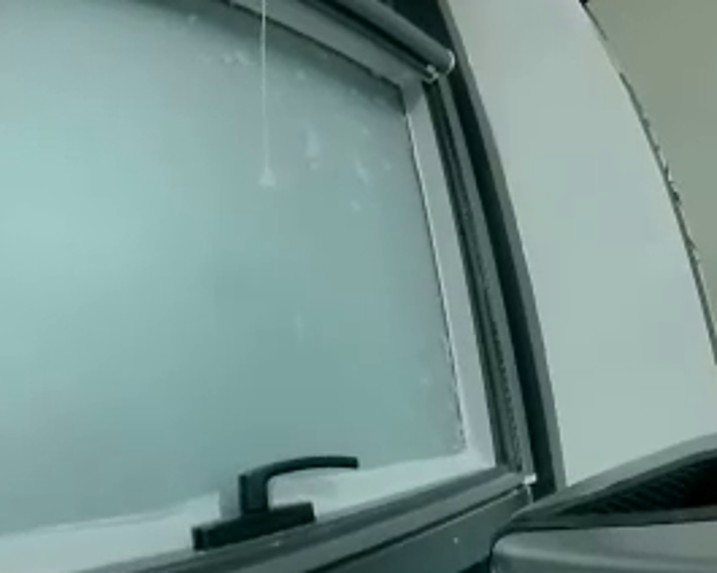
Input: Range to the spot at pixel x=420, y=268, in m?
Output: ~0.817 m
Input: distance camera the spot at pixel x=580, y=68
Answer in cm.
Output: ~76.5 cm
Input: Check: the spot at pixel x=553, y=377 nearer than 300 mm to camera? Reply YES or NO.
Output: NO
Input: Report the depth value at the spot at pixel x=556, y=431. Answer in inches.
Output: ~26.1 in
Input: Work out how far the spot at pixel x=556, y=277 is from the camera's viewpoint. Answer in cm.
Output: ~72.9 cm
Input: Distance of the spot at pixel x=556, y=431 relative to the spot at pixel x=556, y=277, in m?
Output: ~0.290 m
